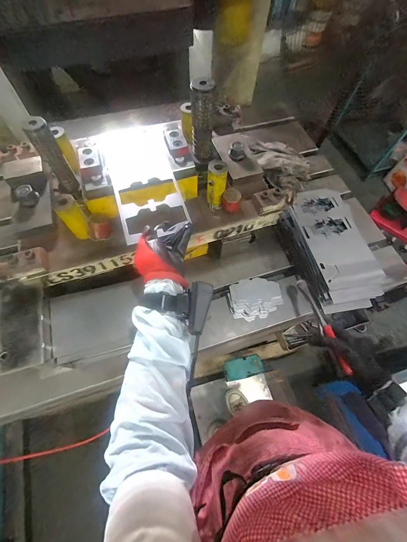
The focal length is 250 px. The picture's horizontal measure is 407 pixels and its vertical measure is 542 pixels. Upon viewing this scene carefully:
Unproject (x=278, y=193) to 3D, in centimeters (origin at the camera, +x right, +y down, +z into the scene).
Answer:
(16.2, -16.9, 53.6)

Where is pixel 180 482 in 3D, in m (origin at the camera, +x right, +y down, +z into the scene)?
(-0.022, 0.206, 0.245)

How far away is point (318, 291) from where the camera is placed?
0.590 meters

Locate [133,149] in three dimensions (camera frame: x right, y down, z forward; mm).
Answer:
(-150, -262, 528)

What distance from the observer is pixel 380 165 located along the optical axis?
218.1 cm

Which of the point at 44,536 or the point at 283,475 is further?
the point at 44,536

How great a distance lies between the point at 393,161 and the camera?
2214 mm

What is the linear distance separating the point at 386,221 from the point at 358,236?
0.561 m

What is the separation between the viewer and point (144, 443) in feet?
0.871

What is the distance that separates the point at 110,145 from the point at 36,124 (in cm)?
14.4

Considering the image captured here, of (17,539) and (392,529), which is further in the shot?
(17,539)

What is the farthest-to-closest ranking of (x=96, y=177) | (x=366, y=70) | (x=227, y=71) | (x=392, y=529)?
(x=366, y=70)
(x=227, y=71)
(x=96, y=177)
(x=392, y=529)

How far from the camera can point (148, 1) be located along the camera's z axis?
0.895 feet

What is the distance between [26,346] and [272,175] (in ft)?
2.433

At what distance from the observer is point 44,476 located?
4.035ft

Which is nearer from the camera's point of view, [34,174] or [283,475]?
[283,475]

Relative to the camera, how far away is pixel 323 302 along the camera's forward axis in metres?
0.583

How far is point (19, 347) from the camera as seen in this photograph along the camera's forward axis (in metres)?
0.424

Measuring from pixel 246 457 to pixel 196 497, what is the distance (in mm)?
140

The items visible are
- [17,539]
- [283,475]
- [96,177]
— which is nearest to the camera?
[283,475]

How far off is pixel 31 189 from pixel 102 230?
187 millimetres

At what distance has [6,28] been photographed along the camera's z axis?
0.850ft

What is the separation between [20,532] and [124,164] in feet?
5.116
